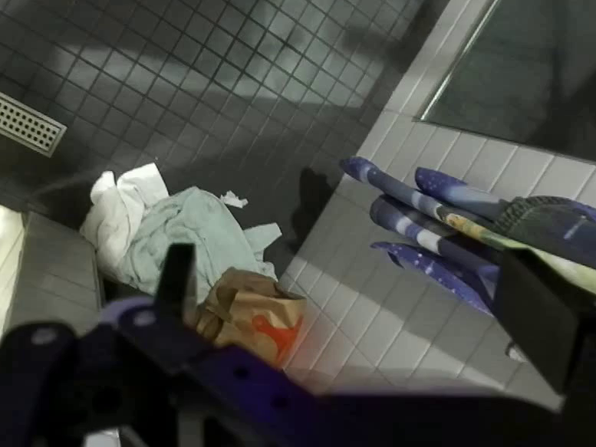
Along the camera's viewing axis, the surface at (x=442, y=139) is 46 inches out.
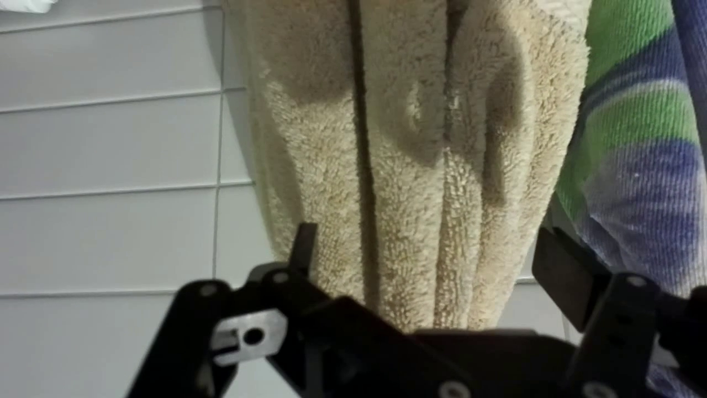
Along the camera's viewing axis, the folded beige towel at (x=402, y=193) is 6 inches out.
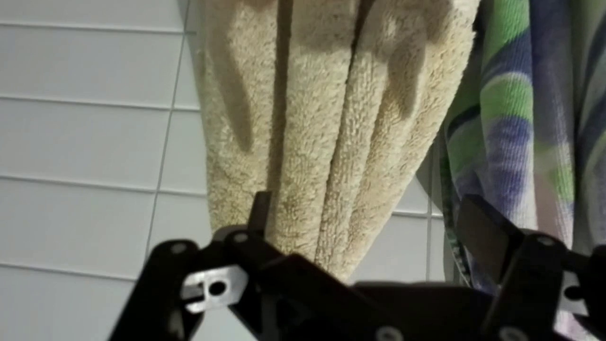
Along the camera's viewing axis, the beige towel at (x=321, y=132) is 7 inches out.
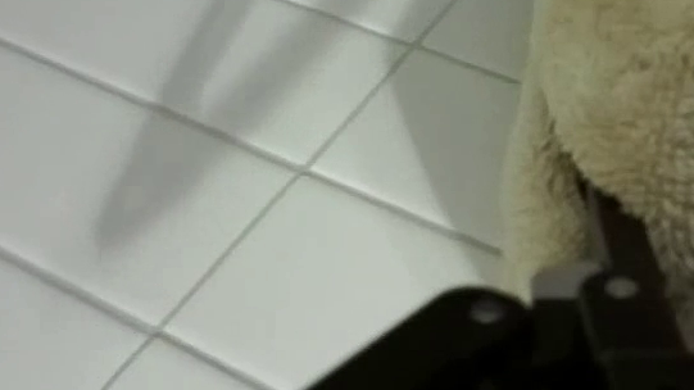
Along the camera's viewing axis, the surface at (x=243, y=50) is 16 inches out.
